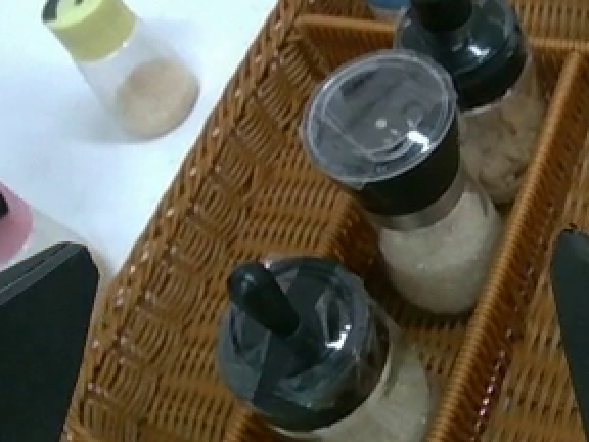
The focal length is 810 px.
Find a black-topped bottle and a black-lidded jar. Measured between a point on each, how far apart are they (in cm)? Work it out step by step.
Black-topped bottle: at (313, 355), depth ≈ 28.7 cm
Black-lidded jar: at (381, 115), depth ≈ 31.2 cm
Offset in the image plane ≈ 9.0 cm
Depth offset = 31.2 − 28.7 = 2.5 cm
Straight-line distance = √(offset in the image plane² + depth offset²) = √(9.0² + 2.5²) = 9.3 cm
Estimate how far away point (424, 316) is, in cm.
40.7
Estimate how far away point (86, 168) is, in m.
0.564
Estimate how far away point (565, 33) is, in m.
0.475
